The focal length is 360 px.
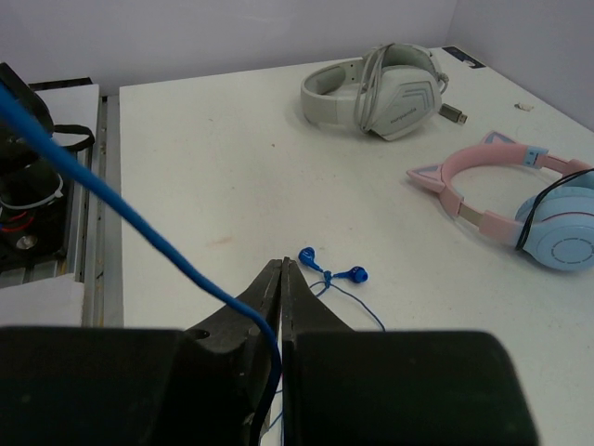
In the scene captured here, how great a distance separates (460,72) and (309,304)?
0.754 metres

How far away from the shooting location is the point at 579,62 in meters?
0.569

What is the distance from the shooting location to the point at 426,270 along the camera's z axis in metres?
0.375

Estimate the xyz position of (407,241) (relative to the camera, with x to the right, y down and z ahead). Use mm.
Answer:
(122, 14, 402)

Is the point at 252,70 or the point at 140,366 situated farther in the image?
the point at 252,70

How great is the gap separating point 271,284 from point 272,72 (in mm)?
657

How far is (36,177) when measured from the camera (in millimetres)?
387

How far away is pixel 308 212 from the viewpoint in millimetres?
429

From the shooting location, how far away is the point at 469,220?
0.399 metres

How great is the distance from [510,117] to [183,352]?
2.265 feet

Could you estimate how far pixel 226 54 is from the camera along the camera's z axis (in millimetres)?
681

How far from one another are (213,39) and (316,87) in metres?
0.232

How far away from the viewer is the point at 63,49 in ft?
1.940

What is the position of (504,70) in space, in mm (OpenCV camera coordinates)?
(401, -306, 696)

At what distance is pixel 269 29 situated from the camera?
67.5 centimetres

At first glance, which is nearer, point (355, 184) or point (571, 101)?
point (355, 184)

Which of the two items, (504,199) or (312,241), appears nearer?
(312,241)

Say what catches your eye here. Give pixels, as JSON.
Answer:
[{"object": "thin blue cable", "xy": [140, 223]}]
